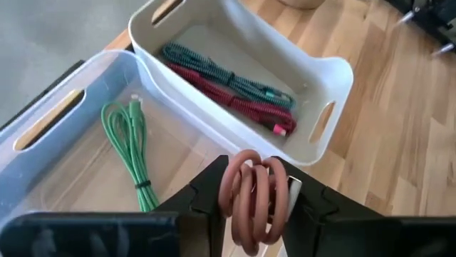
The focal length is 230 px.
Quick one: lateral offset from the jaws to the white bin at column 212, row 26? 0.033 metres left or so.
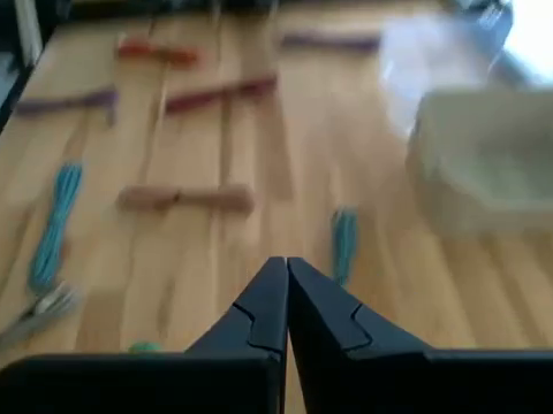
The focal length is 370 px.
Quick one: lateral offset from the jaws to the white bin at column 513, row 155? 0.288 metres right or so.
